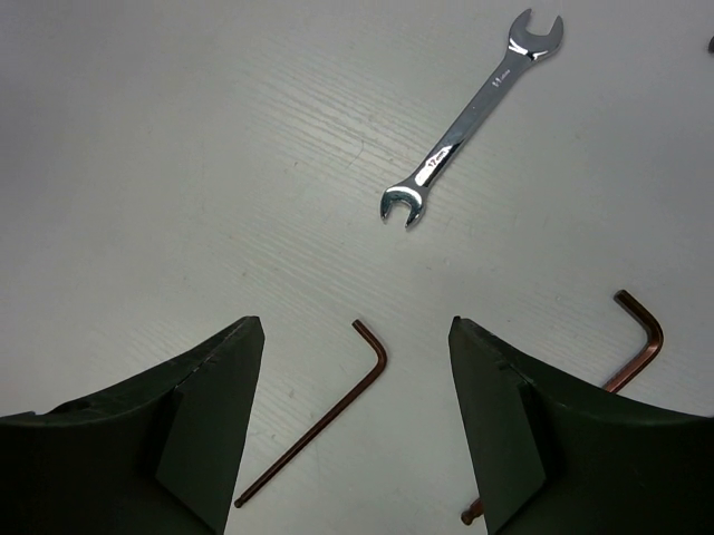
Relative to my fingers, the wrench is on my right.
Measured at the fingertips, my distance to the long hex key at x=360, y=328 is 9.9 cm.
The wrench lies ahead of the gripper tips, along the gripper axis, by 17.4 cm.
